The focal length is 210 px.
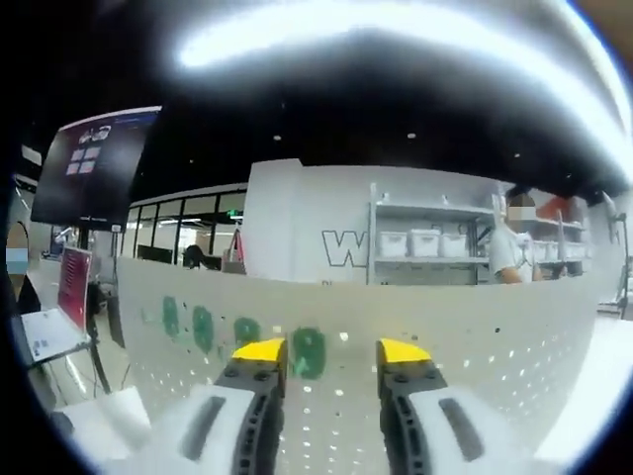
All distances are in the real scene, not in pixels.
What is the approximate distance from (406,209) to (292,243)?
57.86 inches

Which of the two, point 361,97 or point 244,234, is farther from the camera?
point 244,234

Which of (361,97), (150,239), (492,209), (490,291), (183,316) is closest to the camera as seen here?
(490,291)

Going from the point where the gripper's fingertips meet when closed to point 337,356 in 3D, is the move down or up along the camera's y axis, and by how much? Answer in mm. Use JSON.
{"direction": "down", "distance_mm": 28}

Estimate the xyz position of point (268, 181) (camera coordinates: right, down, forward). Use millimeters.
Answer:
(-853, -865, 2768)

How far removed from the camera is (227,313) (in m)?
0.15

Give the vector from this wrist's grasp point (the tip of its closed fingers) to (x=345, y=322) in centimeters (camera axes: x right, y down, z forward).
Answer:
(0.0, 0.0, 1.2)

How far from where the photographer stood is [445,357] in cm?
12.4

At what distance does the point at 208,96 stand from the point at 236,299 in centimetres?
248.7

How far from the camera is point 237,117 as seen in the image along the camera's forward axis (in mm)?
1961

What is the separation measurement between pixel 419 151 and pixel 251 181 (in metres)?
2.38

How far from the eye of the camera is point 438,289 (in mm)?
132

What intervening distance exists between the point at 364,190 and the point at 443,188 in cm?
113.1

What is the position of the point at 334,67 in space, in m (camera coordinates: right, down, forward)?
(0.049, -1.563, 1.378)

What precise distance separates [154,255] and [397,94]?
3.33m

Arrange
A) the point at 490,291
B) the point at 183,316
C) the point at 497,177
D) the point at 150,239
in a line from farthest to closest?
1. the point at 150,239
2. the point at 497,177
3. the point at 183,316
4. the point at 490,291

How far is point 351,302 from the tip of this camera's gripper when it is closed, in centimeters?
2.0

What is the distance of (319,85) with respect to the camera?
159.2cm

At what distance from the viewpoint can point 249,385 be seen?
67 mm

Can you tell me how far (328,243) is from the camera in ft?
8.81

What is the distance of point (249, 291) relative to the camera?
153 mm

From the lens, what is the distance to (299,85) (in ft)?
5.22

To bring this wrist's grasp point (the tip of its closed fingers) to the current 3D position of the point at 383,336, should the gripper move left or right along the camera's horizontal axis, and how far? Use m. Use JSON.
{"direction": "right", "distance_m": 0.027}

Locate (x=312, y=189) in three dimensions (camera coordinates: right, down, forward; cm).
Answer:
(-23.8, -74.3, 283.2)

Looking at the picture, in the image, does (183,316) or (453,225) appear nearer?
(183,316)

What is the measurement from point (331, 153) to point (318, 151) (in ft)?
0.58

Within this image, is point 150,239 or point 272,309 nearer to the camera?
point 272,309
